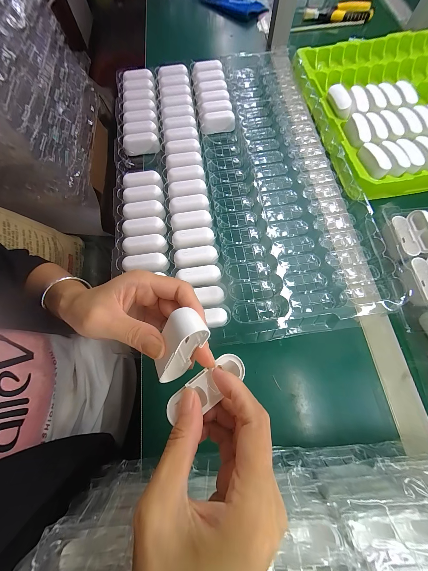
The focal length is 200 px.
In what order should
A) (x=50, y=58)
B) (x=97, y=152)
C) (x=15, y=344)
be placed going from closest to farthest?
1. (x=15, y=344)
2. (x=50, y=58)
3. (x=97, y=152)

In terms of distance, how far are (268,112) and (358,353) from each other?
46.8cm

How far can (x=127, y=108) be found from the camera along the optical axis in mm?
391

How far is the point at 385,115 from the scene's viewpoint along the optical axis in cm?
35.5

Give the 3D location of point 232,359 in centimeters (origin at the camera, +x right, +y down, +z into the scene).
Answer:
(1.4, 5.6, 15.3)

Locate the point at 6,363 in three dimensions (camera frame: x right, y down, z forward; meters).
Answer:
(-0.192, 0.072, 0.186)

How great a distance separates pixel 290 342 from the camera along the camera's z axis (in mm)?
315

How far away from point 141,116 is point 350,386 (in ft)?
1.884

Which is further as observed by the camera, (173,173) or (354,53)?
(354,53)

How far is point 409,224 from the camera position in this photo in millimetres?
298

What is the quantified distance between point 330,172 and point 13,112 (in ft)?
2.539

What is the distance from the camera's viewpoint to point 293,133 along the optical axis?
1.261 ft

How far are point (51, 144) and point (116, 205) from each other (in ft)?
1.896

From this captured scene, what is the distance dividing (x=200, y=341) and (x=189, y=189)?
266 mm

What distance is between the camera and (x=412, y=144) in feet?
1.102

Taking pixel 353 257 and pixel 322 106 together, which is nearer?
pixel 353 257

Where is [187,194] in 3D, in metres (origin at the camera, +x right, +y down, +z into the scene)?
(-0.043, -0.146, 0.322)

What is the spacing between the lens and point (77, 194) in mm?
723

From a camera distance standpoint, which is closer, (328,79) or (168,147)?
(168,147)

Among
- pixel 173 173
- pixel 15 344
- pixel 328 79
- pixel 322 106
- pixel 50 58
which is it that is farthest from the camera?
pixel 50 58

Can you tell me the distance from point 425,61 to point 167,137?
1.816 feet

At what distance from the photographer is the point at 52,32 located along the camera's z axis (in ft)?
2.198

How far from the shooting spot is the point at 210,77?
407mm
